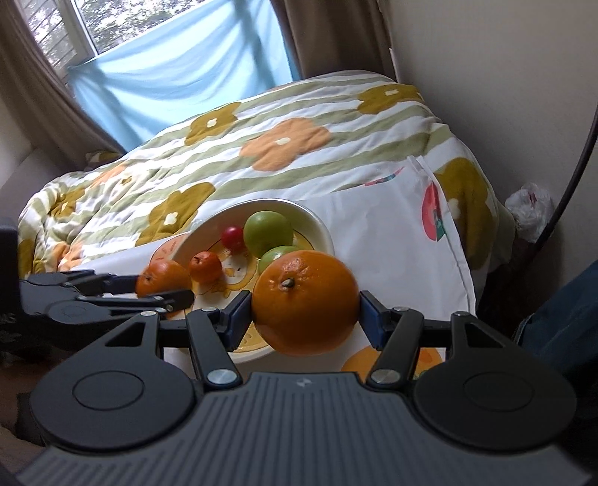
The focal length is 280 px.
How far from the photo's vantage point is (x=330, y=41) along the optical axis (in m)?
1.14

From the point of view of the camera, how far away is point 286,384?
0.183 feet

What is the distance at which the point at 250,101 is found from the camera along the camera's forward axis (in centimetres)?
110.9

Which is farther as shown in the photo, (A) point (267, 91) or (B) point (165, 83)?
(B) point (165, 83)

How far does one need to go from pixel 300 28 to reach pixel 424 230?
4.131 ft

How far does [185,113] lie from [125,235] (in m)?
0.96

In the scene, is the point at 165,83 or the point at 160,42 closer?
the point at 160,42

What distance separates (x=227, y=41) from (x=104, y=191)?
0.99 m

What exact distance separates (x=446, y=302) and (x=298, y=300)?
0.520 feet

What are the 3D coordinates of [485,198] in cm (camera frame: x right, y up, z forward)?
(38.9, 6.9, 49.8)

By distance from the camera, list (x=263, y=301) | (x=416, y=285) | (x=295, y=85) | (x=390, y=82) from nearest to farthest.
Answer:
(x=263, y=301) → (x=416, y=285) → (x=390, y=82) → (x=295, y=85)

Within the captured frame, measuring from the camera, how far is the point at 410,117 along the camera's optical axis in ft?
2.29

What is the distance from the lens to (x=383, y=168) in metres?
0.63

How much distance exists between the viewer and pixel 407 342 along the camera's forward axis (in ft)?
0.24

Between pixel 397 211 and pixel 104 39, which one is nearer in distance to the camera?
pixel 397 211

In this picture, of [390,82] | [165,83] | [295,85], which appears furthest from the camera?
[165,83]

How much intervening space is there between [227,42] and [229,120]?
1.935ft

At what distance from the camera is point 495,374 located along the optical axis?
4.9 centimetres

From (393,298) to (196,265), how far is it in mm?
210

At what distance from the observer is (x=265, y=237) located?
11.09 inches

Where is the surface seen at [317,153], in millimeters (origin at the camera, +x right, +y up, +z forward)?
(43, 215, 759)

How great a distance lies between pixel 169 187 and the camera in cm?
89.7

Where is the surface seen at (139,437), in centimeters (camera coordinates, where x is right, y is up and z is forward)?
(-2.9, -3.7, 3.3)
